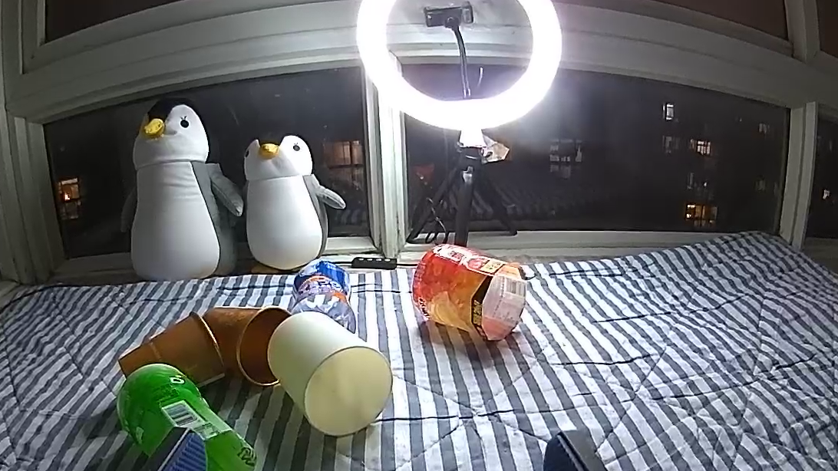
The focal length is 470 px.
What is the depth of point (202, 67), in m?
0.641
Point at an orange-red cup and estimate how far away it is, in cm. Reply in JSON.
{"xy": [467, 294], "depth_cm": 44.8}
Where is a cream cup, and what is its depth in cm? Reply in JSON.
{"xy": [333, 374], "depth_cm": 33.4}
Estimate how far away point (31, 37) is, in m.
0.610
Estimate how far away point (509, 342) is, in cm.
46.7
